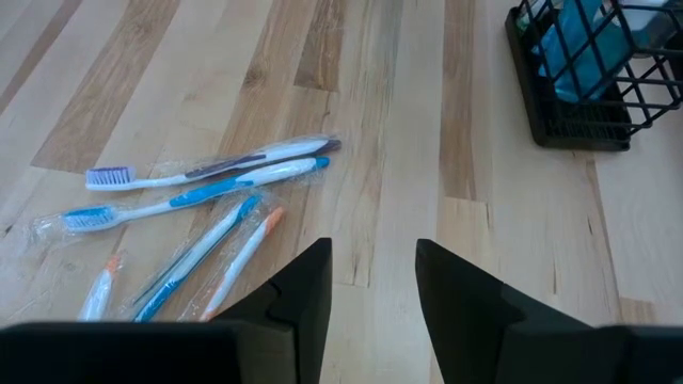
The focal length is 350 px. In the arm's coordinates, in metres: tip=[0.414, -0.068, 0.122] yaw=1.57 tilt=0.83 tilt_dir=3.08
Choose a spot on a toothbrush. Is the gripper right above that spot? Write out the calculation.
Toothbrush: at (98, 218)
Where the gripper would land: (343, 312)
Gap right in the picture ≈ -0.166 m
Gap up in the picture ≈ 0.056 m
Picture right, in the arm's axes = (cos(yaw), sin(yaw)) = (cos(1.57), sin(1.57)) = (0.001, 1.000)
Picture up, in the arm's axes = (-sin(yaw), cos(yaw)) = (-1.000, 0.001)
Move = gap right × picture right + gap up × picture up = -0.166 × (0.001, 1.000) + 0.056 × (-1.000, 0.001) = (-0.056, -0.166) m
Goal = tip + move = (0.414, -0.068) + (-0.056, -0.166) = (0.358, -0.234) m
Distance to move = √((-0.056)² + (-0.166)²) = 0.175 m
Lined up (within 0.02 m)? 0.175 ≥ 0.02, so no
